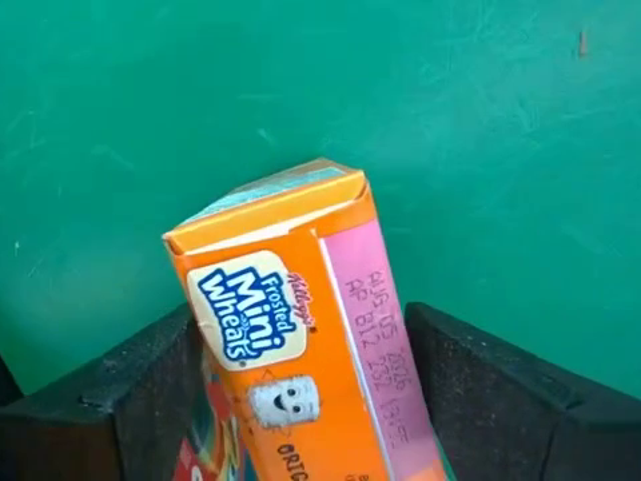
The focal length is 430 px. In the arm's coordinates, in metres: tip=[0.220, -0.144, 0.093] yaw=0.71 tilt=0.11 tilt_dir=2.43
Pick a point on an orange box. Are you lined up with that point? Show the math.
Orange box: pixel (281, 261)
Where the gripper would land: (305, 319)
Error right in the picture ≈ -0.007 m
Error up in the picture ≈ 0.022 m
Picture right, in the arm's axes = (cos(yaw), sin(yaw)) = (cos(0.71), sin(0.71)) = (0.758, 0.652)
Picture up, in the arm's axes = (-sin(yaw), cos(yaw)) = (-0.652, 0.758)
Move = error right × picture right + error up × picture up = -0.007 × (0.758, 0.652) + 0.022 × (-0.652, 0.758) = (-0.020, 0.012) m
Goal = tip + move = (0.220, -0.144) + (-0.020, 0.012) = (0.200, -0.132) m
Length of the move = √((-0.020)² + 0.012²) = 0.023 m
Lined up (within 0.02 m)? 0.023 ≥ 0.02, so no
